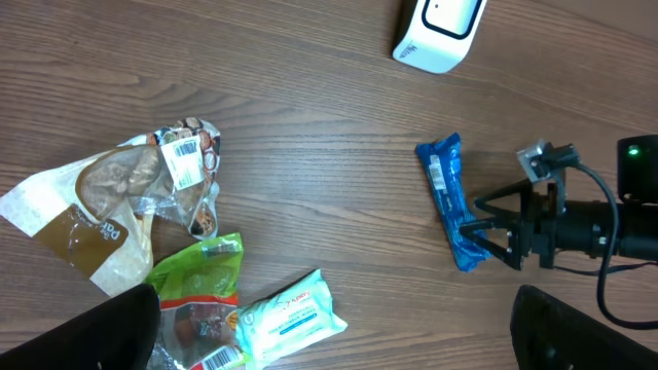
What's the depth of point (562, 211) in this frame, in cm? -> 35.9 cm
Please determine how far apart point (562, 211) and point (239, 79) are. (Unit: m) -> 0.406 m
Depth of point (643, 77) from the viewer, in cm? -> 60.1 cm
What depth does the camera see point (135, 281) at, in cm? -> 35.9 cm
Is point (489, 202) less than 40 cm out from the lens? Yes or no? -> No
